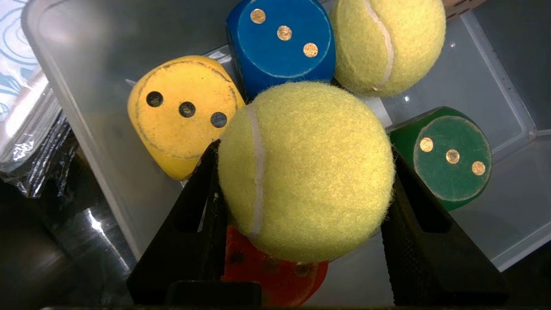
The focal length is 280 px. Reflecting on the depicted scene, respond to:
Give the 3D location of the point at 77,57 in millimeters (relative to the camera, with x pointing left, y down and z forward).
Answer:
(83, -44, 121)

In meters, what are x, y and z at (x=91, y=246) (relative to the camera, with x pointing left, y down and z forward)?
(0.108, 0.052, 0.169)

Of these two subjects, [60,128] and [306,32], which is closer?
[306,32]

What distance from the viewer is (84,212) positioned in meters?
0.17

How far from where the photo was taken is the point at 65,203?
0.17 metres

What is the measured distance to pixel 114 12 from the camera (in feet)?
0.39

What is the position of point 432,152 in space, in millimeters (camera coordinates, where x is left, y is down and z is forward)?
(-78, -3, 136)

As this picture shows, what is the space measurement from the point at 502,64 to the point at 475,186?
0.375ft

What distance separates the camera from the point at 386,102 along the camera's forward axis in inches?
7.92

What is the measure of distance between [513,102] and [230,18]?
0.20 metres

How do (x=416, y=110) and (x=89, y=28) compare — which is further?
(x=416, y=110)

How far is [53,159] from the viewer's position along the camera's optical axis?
0.17 meters

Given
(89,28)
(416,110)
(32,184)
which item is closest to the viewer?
(89,28)

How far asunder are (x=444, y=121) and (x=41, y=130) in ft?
0.71

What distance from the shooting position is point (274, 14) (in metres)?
0.13

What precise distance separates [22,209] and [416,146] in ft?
0.72

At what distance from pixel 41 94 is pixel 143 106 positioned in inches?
2.73

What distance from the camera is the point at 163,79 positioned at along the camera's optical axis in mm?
133

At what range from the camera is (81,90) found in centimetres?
12.4

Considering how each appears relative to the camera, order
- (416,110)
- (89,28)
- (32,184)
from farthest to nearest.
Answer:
(416,110) > (32,184) > (89,28)

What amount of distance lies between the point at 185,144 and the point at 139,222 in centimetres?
4.2

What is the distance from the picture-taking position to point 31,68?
0.15m
